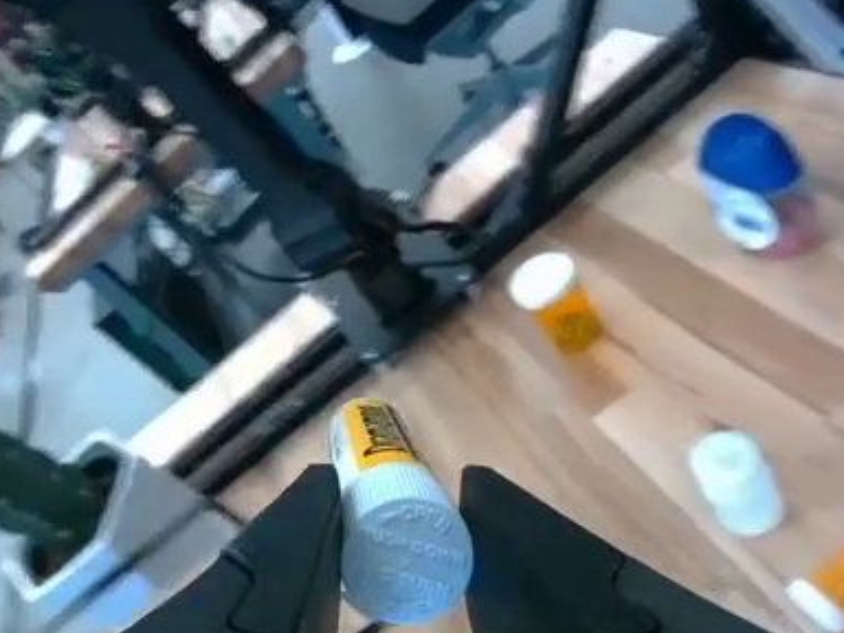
> Is the small white bottle at [730, 469] small enough across to fit a 80 millimetres opening? Return a boolean.
True
> which one is more distant the yellow label at [379, 440] or the small white bottle at [730, 469]
Ranking the yellow label at [379, 440] and the small white bottle at [730, 469] by depth, the farther comes out as the small white bottle.
> How far away from the viewer does the white cap at [546, 275] sit? (in mm)
The depth of the white cap at [546, 275] is 508 millimetres.
